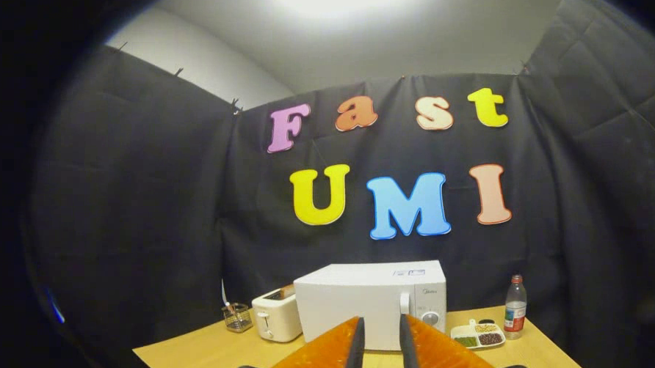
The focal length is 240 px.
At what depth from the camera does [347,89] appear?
1323 mm

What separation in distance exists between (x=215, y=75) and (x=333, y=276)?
8.284 ft

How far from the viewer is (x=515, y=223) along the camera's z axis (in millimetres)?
757

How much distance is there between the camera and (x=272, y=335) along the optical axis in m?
0.575

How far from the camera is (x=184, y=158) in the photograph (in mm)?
1156

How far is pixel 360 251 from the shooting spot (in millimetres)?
977

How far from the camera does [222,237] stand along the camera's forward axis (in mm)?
1233

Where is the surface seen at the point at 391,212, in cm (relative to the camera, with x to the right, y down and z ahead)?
(26.5, 13.4, 97.8)

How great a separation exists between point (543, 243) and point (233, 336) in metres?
1.255

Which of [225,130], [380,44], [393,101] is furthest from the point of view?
[380,44]

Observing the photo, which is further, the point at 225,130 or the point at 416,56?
the point at 416,56

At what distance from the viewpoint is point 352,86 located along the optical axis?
4.334 feet

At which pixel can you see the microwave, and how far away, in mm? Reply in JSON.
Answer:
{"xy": [371, 303], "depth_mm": 495}

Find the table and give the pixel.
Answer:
(202, 362)

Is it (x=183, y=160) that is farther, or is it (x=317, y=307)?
(x=183, y=160)

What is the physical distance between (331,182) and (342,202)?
124 millimetres

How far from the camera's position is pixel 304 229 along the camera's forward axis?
110.6 centimetres

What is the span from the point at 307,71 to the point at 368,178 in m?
2.639

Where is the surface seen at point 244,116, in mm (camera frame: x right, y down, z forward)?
(-592, -545, 1545)
